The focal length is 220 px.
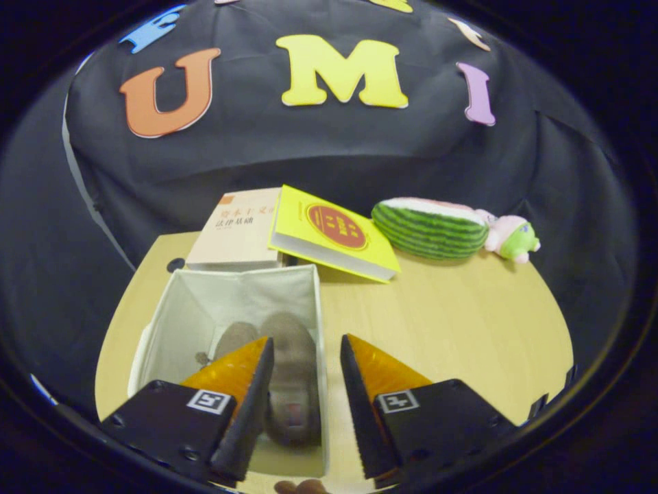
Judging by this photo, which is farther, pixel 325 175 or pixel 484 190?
pixel 484 190

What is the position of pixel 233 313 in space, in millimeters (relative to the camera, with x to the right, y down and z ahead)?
(-147, 120, 307)

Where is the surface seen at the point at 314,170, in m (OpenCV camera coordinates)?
(-0.037, -0.245, 0.583)

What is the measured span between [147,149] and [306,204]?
535mm

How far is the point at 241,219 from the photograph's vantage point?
0.433 m

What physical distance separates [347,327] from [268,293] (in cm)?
16.9

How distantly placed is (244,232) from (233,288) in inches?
6.68

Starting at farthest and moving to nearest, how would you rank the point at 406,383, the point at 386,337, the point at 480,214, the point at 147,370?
the point at 480,214
the point at 386,337
the point at 147,370
the point at 406,383

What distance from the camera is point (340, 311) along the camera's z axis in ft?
1.277

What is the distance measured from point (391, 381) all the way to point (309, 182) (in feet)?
1.969

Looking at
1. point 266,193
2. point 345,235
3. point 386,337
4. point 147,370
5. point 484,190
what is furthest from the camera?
point 484,190

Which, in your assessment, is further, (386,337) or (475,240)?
(475,240)

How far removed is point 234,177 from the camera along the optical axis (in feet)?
1.811

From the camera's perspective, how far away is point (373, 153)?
1.874 ft

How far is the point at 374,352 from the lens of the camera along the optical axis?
4.61 inches

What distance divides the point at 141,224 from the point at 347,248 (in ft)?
2.401

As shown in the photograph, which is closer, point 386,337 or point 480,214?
point 386,337

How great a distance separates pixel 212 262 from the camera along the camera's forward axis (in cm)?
34.0

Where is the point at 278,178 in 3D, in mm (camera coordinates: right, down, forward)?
(-137, -220, 581)

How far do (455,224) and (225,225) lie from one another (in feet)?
1.578

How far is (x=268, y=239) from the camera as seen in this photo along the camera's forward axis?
0.381 m

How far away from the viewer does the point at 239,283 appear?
258 millimetres

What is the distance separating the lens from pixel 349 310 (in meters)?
0.392
